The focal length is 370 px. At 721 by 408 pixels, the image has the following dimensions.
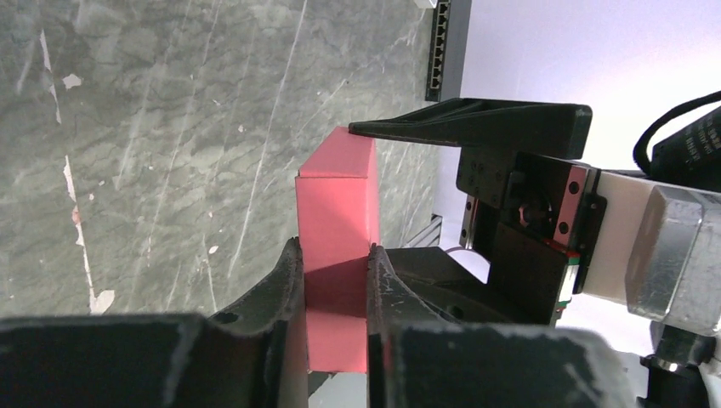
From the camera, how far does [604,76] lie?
0.590 m

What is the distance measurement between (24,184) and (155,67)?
91 millimetres

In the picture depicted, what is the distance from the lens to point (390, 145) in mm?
507

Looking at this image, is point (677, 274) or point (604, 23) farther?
point (604, 23)

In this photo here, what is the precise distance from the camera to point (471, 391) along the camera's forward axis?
3.0cm

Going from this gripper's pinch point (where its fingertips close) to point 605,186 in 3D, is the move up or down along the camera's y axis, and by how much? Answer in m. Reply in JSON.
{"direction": "up", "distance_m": 0.026}

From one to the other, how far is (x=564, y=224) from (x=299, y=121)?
0.778 ft

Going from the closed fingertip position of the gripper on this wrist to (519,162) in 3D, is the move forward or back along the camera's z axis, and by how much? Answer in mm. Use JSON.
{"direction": "forward", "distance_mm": 54}

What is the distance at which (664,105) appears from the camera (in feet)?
1.841

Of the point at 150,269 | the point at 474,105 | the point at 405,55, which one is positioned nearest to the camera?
the point at 474,105

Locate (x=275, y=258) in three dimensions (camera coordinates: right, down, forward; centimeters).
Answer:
(-8.0, 5.0, 35.0)

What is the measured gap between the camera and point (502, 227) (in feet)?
0.682

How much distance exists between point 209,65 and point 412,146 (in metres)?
0.381

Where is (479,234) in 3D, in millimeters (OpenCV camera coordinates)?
(80, 19, 245)

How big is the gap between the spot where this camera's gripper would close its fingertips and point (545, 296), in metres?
0.106

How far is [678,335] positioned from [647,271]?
0.97 inches

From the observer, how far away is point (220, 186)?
0.275 meters

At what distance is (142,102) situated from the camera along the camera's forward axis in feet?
0.698

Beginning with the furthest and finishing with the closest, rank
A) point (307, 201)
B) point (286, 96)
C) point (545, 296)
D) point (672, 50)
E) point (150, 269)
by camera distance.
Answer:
point (672, 50), point (286, 96), point (150, 269), point (545, 296), point (307, 201)

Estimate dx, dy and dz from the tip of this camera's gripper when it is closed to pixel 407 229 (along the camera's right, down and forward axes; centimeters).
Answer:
(9.0, 2.2, 49.2)

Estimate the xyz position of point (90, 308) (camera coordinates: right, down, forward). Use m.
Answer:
(-0.158, 0.060, 0.214)

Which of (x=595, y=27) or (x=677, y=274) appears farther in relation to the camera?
(x=595, y=27)

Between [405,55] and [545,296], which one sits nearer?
[545,296]

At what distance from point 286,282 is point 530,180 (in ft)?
0.519

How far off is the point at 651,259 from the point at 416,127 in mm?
117

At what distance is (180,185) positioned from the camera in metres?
0.247

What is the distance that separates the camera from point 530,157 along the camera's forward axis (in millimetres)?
201
